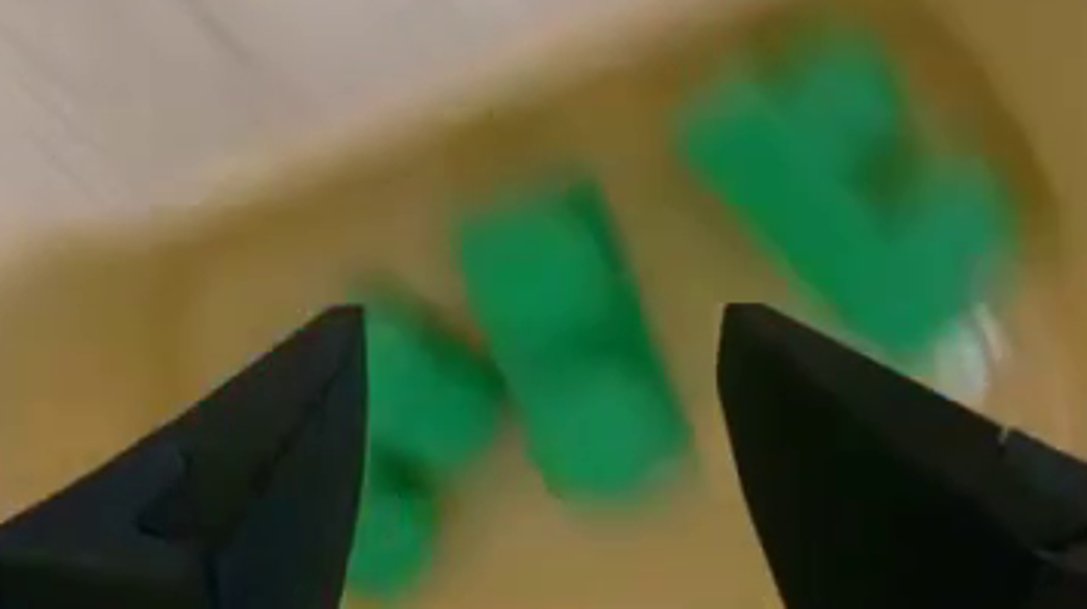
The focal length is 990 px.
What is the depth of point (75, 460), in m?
0.232
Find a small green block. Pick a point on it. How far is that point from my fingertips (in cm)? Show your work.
Where the fingertips would meet: at (545, 345), depth ≈ 10.9 cm
Small green block: at (555, 304), depth ≈ 18.2 cm
Ahead = object depth - fingertip depth = 18.2 - 10.9 = 7.3 cm
Right of the fingertips ≈ 0.9 cm
Down from the fingertips ≈ 0.5 cm
Straight-line distance = √(ahead² + right² + down²) = √(7.3² + 0.9² + 0.5²) = 7.4 cm
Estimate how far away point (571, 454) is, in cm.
17.9
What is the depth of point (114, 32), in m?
0.229
